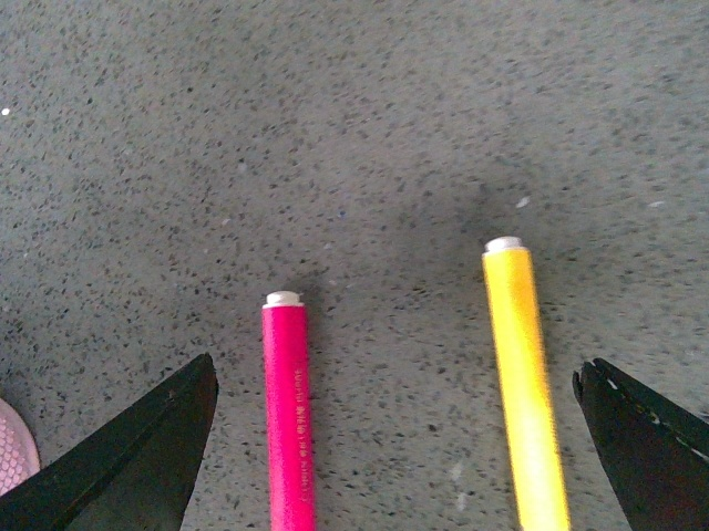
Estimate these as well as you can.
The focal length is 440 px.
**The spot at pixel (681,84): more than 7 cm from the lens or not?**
Yep.

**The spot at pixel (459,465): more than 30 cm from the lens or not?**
Nope.

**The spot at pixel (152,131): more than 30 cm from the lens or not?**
Nope.

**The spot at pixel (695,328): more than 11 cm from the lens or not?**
Yep.

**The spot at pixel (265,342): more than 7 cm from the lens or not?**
Yep.

